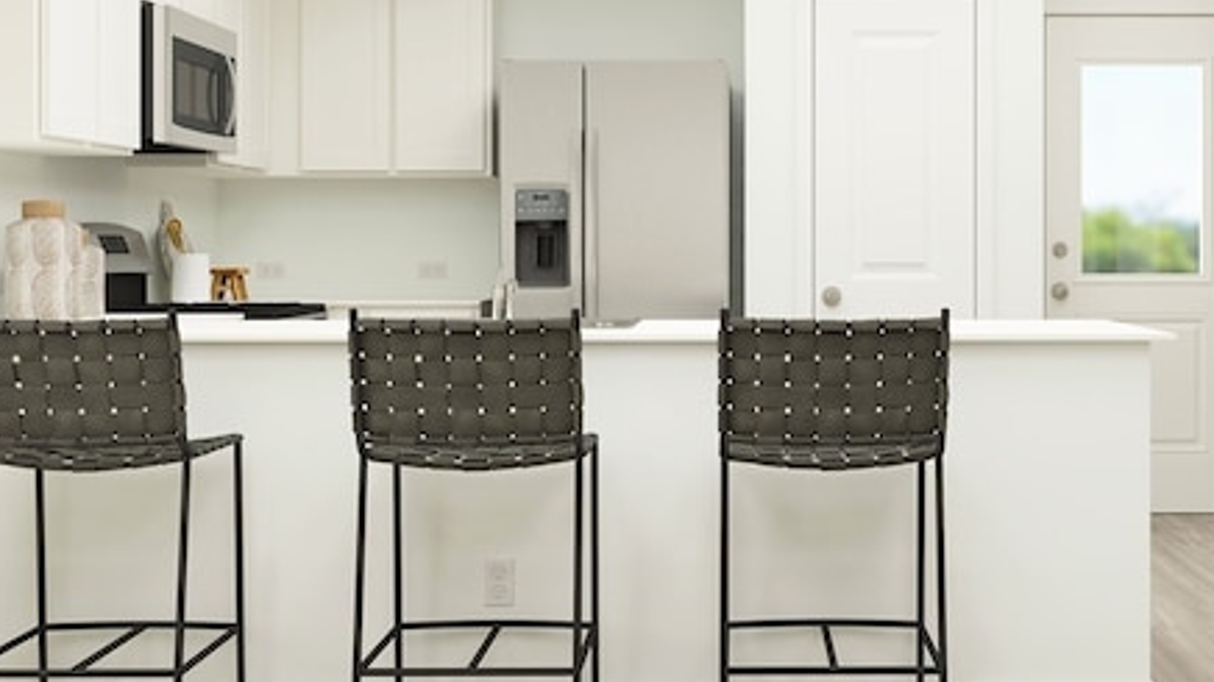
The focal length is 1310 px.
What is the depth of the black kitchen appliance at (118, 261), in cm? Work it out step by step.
Opposite edges: (110, 222), (135, 311)
Physical size ≈ 32.1 cm
Size in pixels = √((135 − 110)² + (311 − 222)²) = 92 px
Depth = focal length × physical size ÷ size in pixels = 1310 × 32.1 ÷ 92 = 457.1 cm
